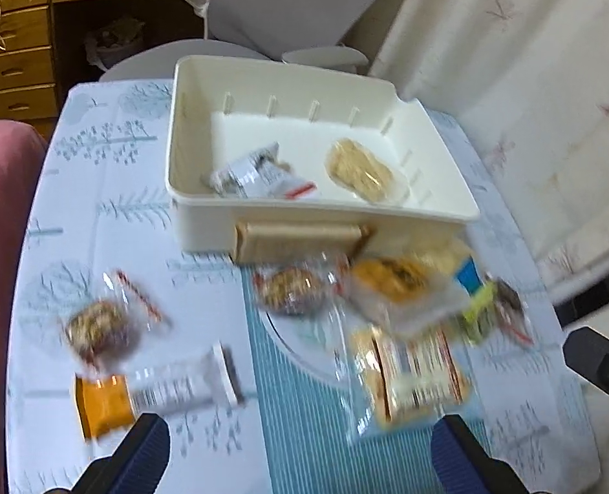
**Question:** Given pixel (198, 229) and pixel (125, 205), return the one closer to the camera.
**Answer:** pixel (198, 229)

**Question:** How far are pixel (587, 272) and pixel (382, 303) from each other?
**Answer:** 333 millimeters

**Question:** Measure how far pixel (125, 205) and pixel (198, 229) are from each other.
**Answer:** 110 millimeters

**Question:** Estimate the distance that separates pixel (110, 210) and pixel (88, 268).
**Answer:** 72 millimeters

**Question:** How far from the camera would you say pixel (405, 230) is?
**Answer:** 383 millimeters

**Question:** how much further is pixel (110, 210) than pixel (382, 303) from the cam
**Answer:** 59 millimeters

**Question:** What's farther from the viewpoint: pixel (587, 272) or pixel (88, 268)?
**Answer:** pixel (587, 272)

